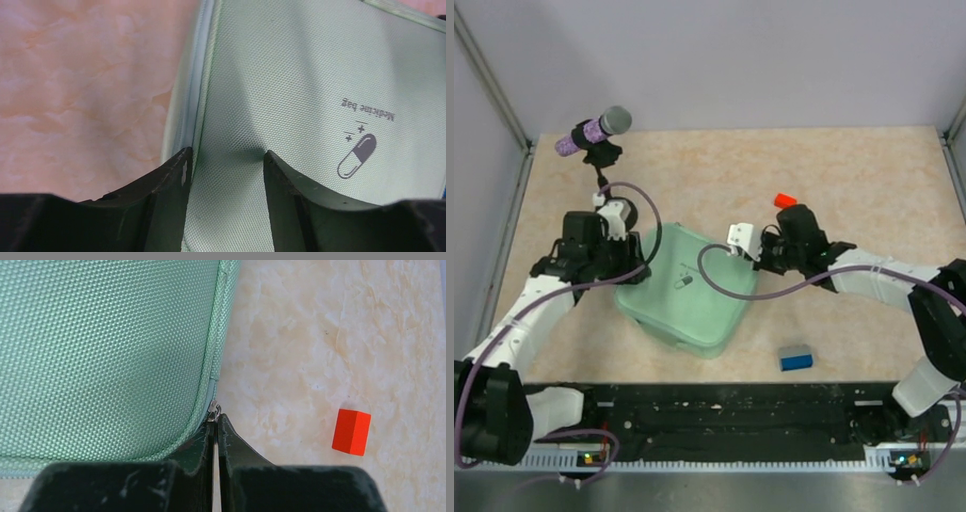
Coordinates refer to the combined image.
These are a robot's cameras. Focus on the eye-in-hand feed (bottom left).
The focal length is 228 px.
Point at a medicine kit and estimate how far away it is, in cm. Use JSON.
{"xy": [105, 354], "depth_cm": 10.4}
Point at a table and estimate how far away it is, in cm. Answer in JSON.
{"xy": [294, 323], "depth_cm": 24.8}
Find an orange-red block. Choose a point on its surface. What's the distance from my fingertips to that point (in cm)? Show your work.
Where the fingertips would meet: at (217, 418), depth ≈ 14.9 cm
Orange-red block: at (351, 432), depth ≈ 25.9 cm
Ahead = object depth − fingertip depth = 25.9 − 14.9 = 11.0 cm
Right of the fingertips ≈ 15.1 cm
Down from the fingertips ≈ 3.1 cm
Distance = √(ahead² + right² + down²) = √(11.0² + 15.1² + 3.1²) = 18.9 cm
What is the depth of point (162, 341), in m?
0.112
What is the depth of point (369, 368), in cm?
29.9
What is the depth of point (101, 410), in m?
0.106
